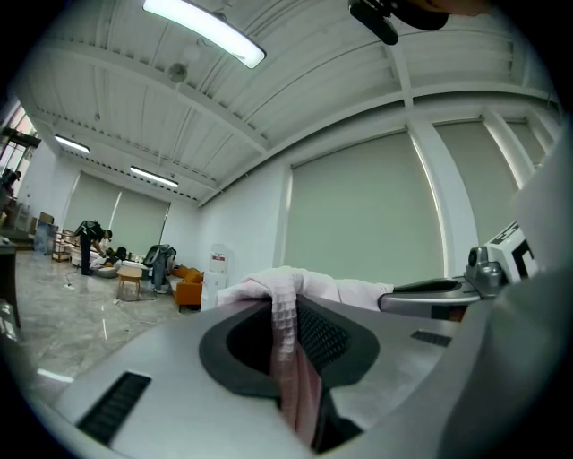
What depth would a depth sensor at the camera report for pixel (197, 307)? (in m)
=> In this image, the depth of pixel (197, 307) is roughly 2.20 metres.
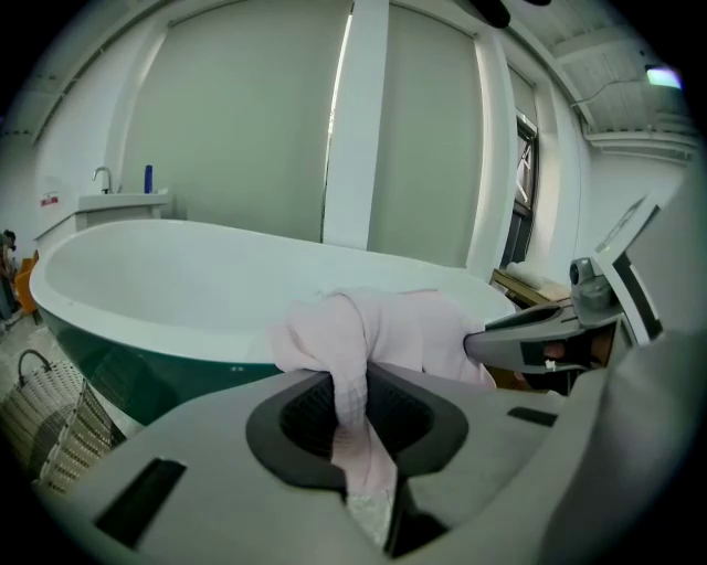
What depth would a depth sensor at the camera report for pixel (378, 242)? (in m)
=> In this image, the depth of pixel (378, 242) is roughly 0.95 metres.
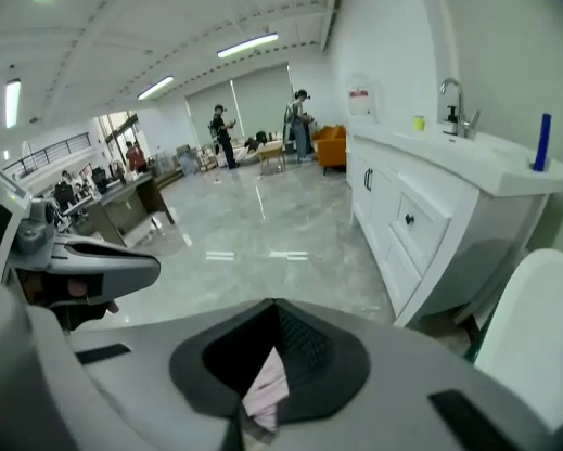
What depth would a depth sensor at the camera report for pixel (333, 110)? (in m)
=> In this image, the depth of pixel (333, 110) is roughly 3.51 metres.
